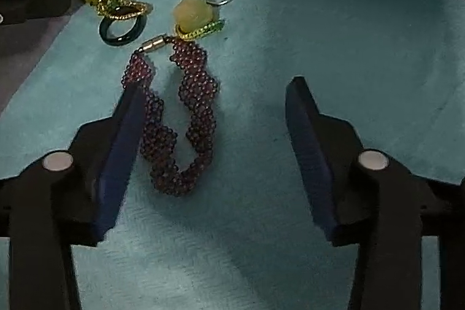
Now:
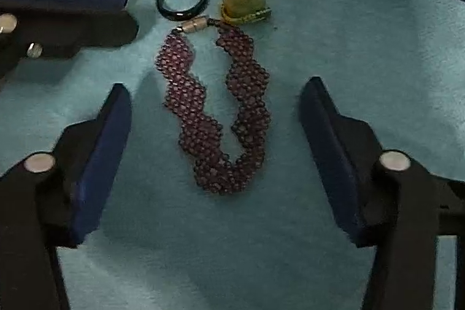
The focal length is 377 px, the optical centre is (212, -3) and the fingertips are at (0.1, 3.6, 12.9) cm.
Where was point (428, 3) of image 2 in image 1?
out of view
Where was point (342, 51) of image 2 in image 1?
[287, 54]
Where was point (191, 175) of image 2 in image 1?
[149, 180]
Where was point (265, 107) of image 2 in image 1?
[213, 114]
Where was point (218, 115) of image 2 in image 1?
[173, 124]
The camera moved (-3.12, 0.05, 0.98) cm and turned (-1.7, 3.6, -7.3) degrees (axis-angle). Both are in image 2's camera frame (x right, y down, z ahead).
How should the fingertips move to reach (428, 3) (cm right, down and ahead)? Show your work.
Same point in image 1: out of view, so can't triangulate
Depth by eye ~ 13.8 cm
Right of the camera ~ 8.9 cm
Down from the camera ~ 0.2 cm
From the fingertips = (right, down, depth) - fingertips = (8.9, 0.2, 13.8) - (0.1, 3.6, 12.9) = (8.8, -3.4, 0.9) cm
Between the fingers? no
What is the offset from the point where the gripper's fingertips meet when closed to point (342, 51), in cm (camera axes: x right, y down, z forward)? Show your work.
Same point in image 1: (287, 54)
Lens distortion: small
Without the rotation = (287, 54) rotated by (1.7, -3.6, 7.3) degrees = (255, 50)
Shift in x = 255 - 342 = -87 px
Pixels from centre = 255 - 212 = 43 px
Depth = (focal length * move right - pixels from centre * move ahead) / shift = (377 * (-3.12) - 43 * 0.98) / (-87) = (-1176.24 - 42.14) / (-87) = -1218.38 / (-87) = 14.0 cm
Right of the camera ~ 5.0 cm
Down from the camera ~ 2.1 cm
From the fingertips = (right, down, depth) - fingertips = (5.0, 2.1, 14.0) - (0.1, 3.6, 12.9) = (4.9, -1.5, 1.1) cm
Between the fingers? maybe
